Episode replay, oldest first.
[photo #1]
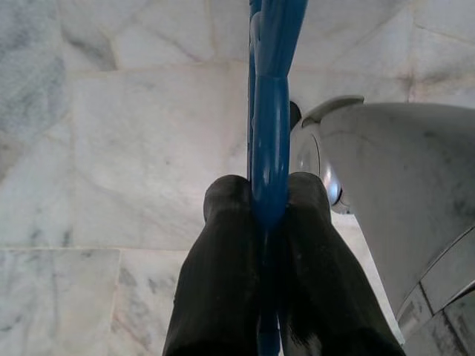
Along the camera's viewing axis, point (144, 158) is 25 in out.
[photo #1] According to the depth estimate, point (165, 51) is 23 in from the camera.
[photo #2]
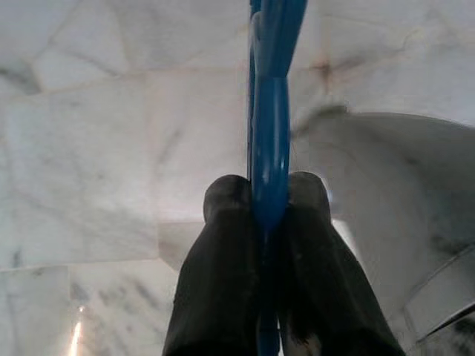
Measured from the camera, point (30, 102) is 25 in away.
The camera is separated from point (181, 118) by 24 in.
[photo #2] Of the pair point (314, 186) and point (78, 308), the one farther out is point (78, 308).
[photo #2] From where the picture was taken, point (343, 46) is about 22 in away.
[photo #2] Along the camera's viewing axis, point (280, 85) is 3 in out.
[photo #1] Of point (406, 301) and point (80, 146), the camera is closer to point (406, 301).
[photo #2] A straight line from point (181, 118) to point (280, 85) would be 22 in long.
